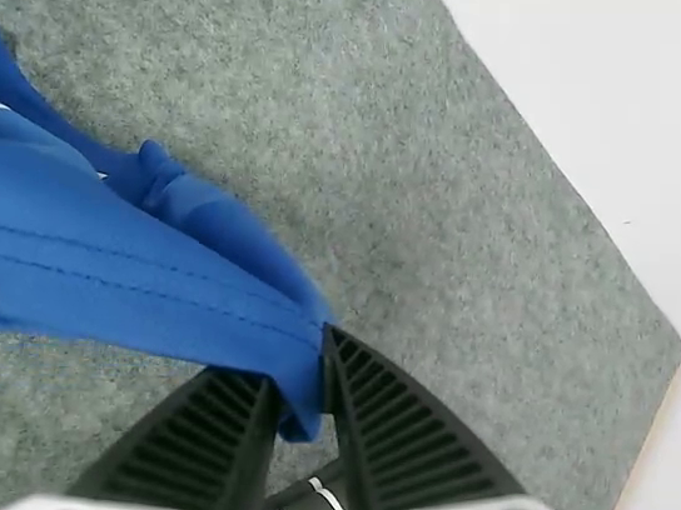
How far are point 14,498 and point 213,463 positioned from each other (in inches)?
8.58

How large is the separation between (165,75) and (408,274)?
7.16 inches

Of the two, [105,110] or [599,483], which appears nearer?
[105,110]

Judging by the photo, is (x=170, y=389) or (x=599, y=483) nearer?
(x=170, y=389)

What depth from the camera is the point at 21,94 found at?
0.771 feet

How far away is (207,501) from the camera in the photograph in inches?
3.25

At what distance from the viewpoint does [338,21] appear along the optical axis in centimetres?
32.5

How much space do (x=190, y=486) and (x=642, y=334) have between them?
1.635 ft

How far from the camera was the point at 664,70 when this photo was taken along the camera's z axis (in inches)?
13.01

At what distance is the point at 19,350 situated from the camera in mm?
251

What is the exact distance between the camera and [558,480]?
0.438m

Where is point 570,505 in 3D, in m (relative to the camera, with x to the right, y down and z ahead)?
(0.181, 0.197, 0.446)

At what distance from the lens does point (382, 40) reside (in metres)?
0.340

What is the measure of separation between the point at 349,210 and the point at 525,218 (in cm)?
15.1

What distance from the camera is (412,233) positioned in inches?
14.09

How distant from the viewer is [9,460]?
252mm

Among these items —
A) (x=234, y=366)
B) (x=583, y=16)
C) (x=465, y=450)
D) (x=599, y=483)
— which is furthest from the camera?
(x=599, y=483)

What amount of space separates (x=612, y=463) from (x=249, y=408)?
0.466m

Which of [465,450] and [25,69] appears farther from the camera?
[25,69]

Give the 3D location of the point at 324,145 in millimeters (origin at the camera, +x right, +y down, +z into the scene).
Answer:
(-9, -63, 323)

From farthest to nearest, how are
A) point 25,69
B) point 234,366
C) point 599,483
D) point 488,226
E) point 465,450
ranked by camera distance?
1. point 599,483
2. point 488,226
3. point 25,69
4. point 234,366
5. point 465,450

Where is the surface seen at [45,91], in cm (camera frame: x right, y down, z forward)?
(-13.0, -7.2, 25.2)
